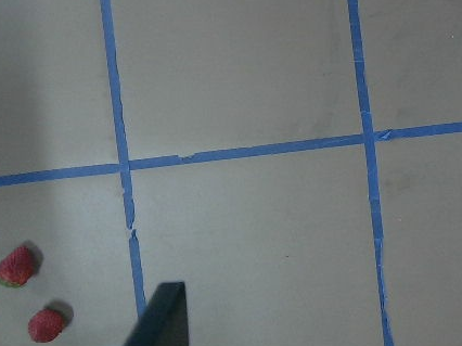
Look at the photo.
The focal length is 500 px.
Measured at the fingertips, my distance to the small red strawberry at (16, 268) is 431 millimetres.
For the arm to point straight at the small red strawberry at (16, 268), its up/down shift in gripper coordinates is 125 millimetres down.
